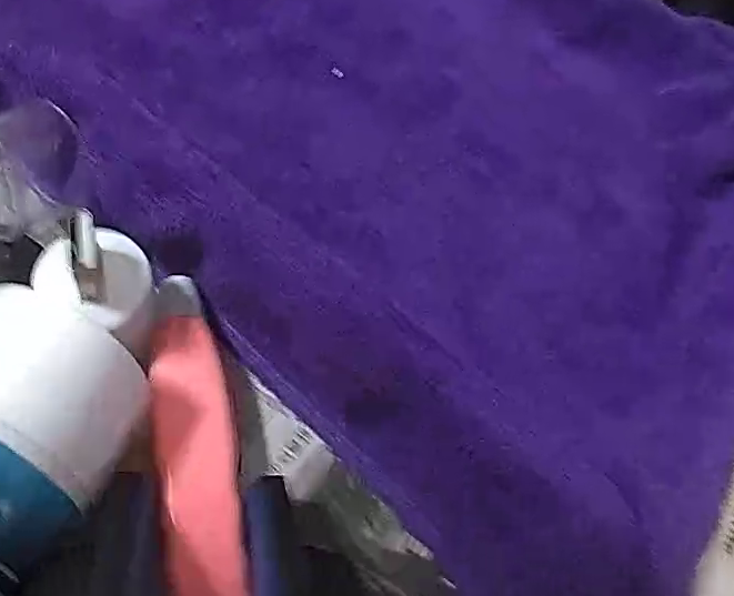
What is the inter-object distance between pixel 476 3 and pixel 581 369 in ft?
0.522

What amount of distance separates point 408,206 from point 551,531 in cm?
9.4

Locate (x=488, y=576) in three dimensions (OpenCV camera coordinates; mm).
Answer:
(24, 50, 117)

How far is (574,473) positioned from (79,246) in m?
0.092

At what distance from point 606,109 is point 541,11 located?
51 mm

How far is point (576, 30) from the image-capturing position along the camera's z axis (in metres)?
0.246

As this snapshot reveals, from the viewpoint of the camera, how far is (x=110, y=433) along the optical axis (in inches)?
3.83

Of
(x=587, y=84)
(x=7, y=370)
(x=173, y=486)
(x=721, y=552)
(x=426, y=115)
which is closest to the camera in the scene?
(x=7, y=370)

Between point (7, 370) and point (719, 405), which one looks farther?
point (719, 405)

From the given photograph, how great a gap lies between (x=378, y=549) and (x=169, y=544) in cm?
4.2

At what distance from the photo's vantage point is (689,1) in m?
0.313

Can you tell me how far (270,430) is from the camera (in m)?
0.134

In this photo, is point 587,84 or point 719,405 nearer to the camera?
point 719,405

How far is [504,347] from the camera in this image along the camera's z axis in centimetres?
15.6

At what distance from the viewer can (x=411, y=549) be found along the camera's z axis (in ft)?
0.419

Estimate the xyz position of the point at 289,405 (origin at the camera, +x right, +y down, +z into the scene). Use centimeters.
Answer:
(-1.5, 2.2, 13.6)

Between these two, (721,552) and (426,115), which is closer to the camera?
(721,552)

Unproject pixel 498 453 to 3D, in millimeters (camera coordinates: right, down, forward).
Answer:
(21, 24, 106)

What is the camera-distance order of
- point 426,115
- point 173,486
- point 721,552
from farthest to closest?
point 426,115
point 721,552
point 173,486

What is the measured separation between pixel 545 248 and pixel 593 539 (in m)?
0.093

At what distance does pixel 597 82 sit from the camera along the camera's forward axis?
23.8 cm

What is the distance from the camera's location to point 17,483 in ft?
0.269

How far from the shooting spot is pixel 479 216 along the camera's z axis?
179mm
